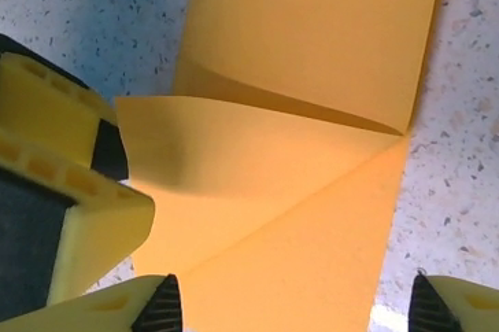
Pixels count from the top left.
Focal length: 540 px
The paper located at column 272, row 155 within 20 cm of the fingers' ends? Yep
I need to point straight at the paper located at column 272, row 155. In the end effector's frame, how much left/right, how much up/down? 0.7 cm to the left, 2.4 cm down
